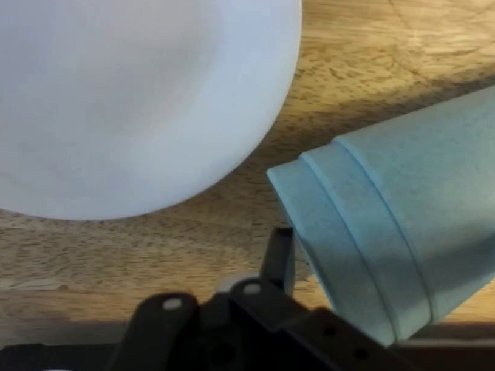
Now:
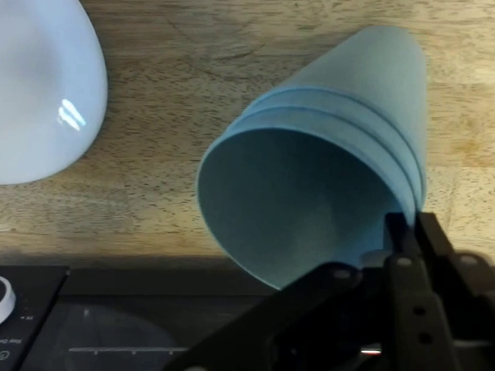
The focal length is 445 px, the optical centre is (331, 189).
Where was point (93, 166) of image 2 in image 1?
[216, 195]
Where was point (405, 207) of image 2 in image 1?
moved
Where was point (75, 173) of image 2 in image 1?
[184, 206]
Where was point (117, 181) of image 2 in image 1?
[244, 218]
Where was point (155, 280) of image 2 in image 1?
hidden
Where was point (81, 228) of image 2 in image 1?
[170, 284]
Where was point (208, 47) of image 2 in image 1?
[424, 37]
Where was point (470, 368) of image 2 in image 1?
on the gripper
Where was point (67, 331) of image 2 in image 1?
out of view
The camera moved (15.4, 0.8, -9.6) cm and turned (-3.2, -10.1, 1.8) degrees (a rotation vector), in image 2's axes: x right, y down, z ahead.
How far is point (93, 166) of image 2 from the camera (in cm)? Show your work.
In image 1: (216, 195)
Lens distortion: small
Without the rotation = (216, 195) rotated by (3.2, 10.1, -1.8) degrees = (297, 173)
Disparity in x = 297 − 93 = 204 px
Pixels from centre = 297 − 331 = -34 px
Depth = (focal length × move right − pixels from centre × move ahead) / disparity = (445 × 15.4 − (-34) × (-9.6)) / 204 = (6853 − 326.4) / 204 = 6526.6 / 204 = 32.0 cm
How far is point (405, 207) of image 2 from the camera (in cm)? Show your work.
In image 1: it moved, so can't triangulate
Depth by eye ≈ 15.0 cm
